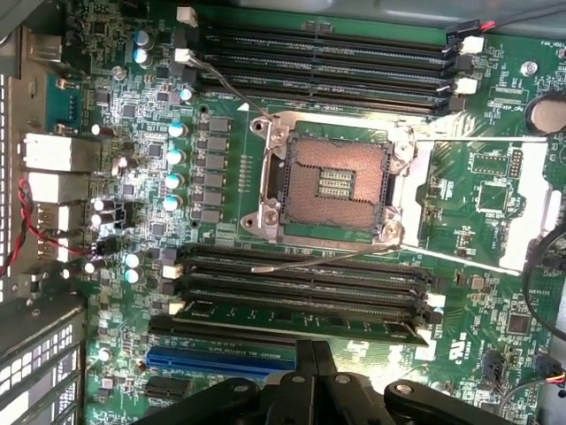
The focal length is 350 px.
What is the position of the ram expressed in the camera frame? Axes: x right, y down, z forward. Answer in cm.
(1.1, 5.9, 19.6)
Output the position of the empty processor socket relative to the camera: x, y, z in cm, axes x right, y down, z forward.
(3.1, -2.0, 20.2)
